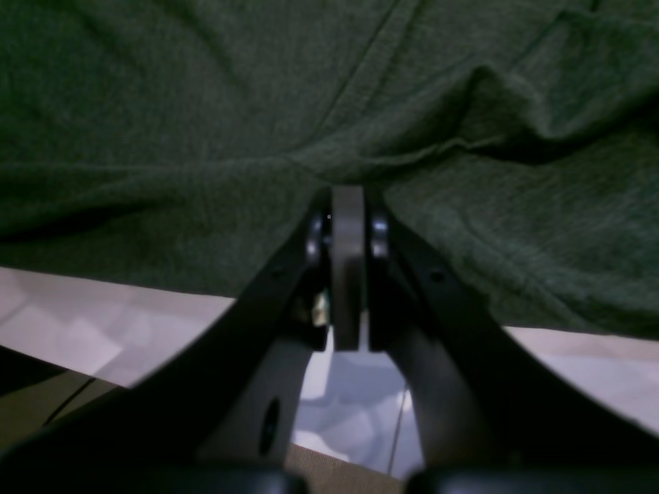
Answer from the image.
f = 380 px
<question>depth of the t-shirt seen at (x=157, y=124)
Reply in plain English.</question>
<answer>Measured from the camera, the t-shirt seen at (x=157, y=124) is 0.189 m away.</answer>
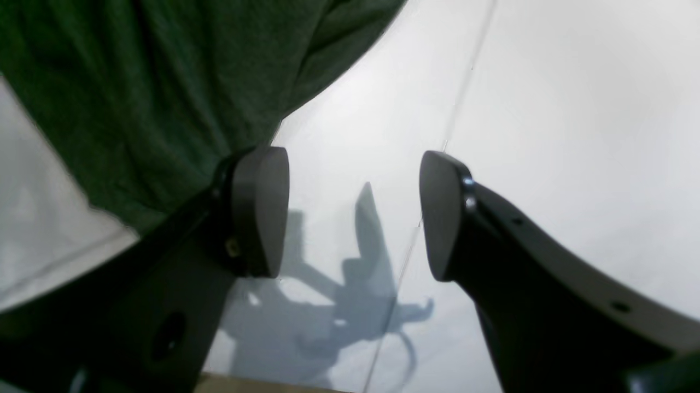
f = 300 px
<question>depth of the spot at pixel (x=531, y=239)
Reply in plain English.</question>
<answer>Measured from the camera, the spot at pixel (x=531, y=239) is 0.066 m away.</answer>
